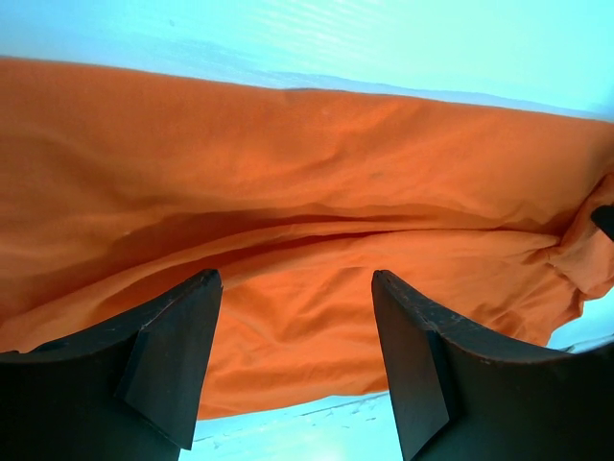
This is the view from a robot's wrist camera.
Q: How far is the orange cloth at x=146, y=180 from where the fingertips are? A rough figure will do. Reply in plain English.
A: From the end effector fingertips to the orange cloth it is 7 cm.
